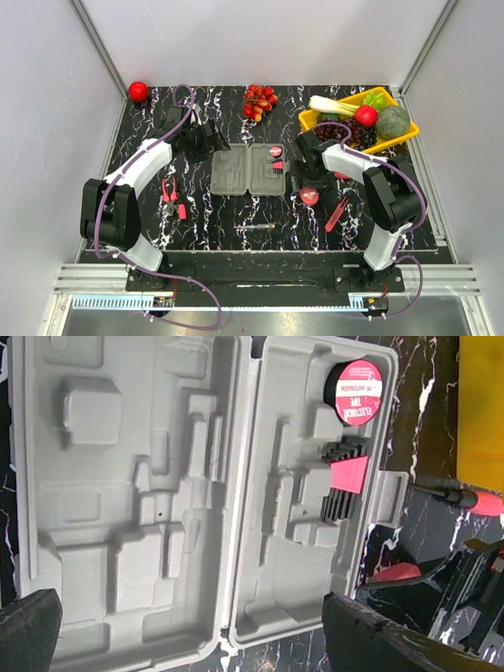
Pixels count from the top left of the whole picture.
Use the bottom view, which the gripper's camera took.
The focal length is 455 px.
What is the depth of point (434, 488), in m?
0.421
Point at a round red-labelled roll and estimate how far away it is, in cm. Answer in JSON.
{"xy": [358, 385], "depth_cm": 29.8}
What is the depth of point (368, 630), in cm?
10.9
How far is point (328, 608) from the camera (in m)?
0.140
